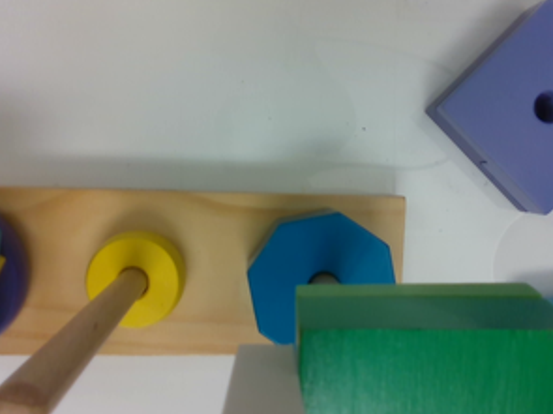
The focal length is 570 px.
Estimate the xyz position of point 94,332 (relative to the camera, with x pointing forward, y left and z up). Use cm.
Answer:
(18.7, 5.8, -4.0)

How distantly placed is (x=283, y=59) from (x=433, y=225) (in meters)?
0.125

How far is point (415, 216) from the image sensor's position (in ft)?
1.059

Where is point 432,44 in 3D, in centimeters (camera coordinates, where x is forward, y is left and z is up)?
(31.6, -8.5, 8.9)

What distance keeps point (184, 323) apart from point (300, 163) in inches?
4.17

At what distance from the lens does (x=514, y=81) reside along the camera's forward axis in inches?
11.56

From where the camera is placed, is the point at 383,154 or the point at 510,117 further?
the point at 383,154

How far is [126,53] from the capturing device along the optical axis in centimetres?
30.8

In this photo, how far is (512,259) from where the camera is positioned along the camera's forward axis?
327mm

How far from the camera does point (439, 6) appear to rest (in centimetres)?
31.4

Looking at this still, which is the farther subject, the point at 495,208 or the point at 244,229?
the point at 495,208

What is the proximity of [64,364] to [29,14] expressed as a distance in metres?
0.218

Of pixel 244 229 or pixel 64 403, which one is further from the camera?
pixel 64 403

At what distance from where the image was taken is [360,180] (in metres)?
0.320

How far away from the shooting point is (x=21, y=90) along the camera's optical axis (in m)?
0.308

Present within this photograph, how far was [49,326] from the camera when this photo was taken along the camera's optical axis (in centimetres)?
29.7

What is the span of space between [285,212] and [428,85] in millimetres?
107

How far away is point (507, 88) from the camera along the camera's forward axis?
29.4cm

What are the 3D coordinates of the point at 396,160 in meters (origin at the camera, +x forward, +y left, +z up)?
(0.320, -0.067, 0.026)

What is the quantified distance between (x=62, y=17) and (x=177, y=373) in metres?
0.201

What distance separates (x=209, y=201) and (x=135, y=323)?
2.76 inches
